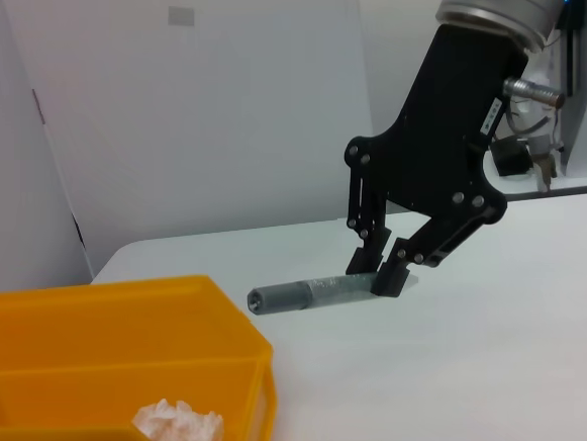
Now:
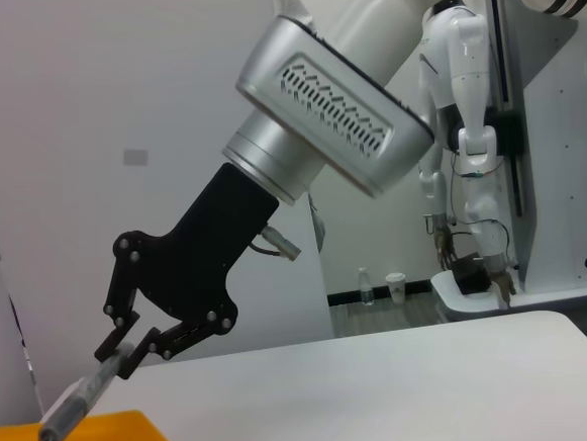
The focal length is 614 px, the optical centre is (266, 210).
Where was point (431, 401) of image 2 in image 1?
[489, 277]
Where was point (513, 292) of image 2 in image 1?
[554, 175]
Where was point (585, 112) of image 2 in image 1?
out of view
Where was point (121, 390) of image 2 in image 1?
[171, 257]
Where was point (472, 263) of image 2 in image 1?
[515, 144]
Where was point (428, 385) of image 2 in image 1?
[486, 262]
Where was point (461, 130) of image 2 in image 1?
hidden
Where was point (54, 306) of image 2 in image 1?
[100, 173]
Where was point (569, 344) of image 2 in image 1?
out of view
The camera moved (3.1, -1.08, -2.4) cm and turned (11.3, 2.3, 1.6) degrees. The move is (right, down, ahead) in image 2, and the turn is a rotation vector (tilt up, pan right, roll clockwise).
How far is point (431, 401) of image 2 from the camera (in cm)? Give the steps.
Same point in image 1: (489, 277)
Lens distortion: small
With the camera's turn undone = (489, 277) rotated by (-11.3, -2.3, -1.6) degrees = (473, 396)
Disparity in x = 473 - 431 = 42 px
Pixels from centre = 473 - 266 = 207 px
Depth = (focal length * move right - pixels from centre * move ahead) / disparity = (614 * 3.1 - 207 * (-2.4)) / 42 = (1903.4 - (-496.8)) / 42 = 2400.2 / 42 = 57.1 cm
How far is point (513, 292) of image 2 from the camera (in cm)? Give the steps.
Same point in image 1: (554, 175)
Lens distortion: small
With the camera's turn undone = (554, 175) rotated by (-11.3, -2.3, -1.6) degrees = (527, 289)
Disparity in x = 527 - 513 = 14 px
Pixels from centre = 527 - 266 = 261 px
Depth = (focal length * move right - pixels from centre * move ahead) / disparity = (614 * 3.1 - 261 * (-2.4)) / 14 = (1903.4 - (-626.4)) / 14 = 2529.8 / 14 = 180.7 cm
